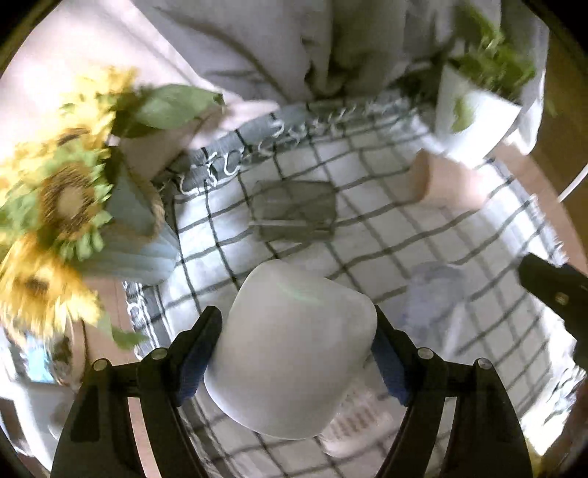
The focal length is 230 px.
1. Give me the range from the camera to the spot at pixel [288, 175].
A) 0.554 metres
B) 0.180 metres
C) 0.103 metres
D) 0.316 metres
D
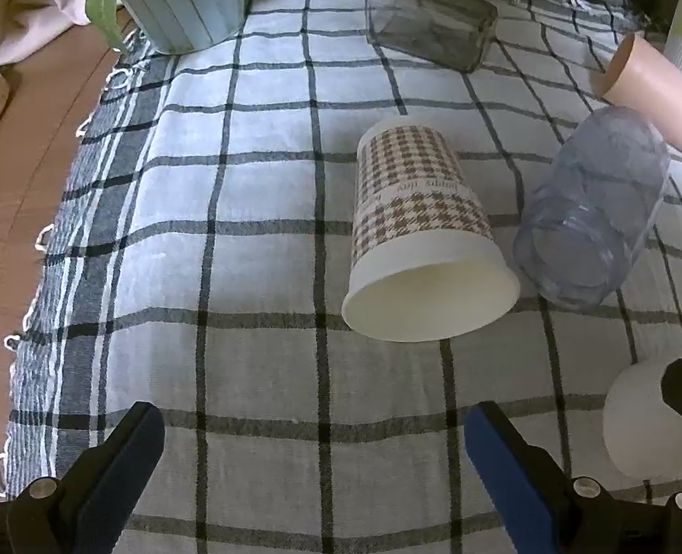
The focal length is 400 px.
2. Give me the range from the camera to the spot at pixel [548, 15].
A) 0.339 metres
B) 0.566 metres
A
